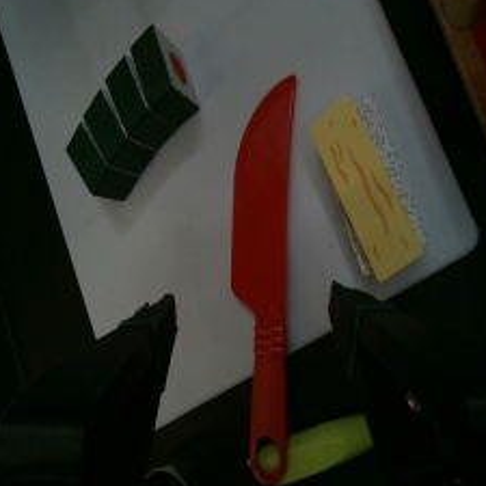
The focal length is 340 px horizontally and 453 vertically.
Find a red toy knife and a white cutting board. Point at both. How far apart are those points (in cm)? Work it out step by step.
Red toy knife: at (260, 260), depth ≈ 21.9 cm
White cutting board: at (197, 292), depth ≈ 24.0 cm
Gap in the image plane ≈ 4.6 cm
Depth gap = 24.0 - 21.9 = 2.1 cm
Distance = √(gap in the image plane² + depth gap²) = √(4.6² + 2.1²) = 5.1 cm
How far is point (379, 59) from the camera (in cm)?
19.4
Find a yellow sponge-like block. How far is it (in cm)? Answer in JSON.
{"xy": [370, 184], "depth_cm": 17.0}
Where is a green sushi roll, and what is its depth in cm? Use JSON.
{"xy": [130, 124], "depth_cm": 21.7}
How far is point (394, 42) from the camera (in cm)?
19.1
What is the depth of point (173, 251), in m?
0.25
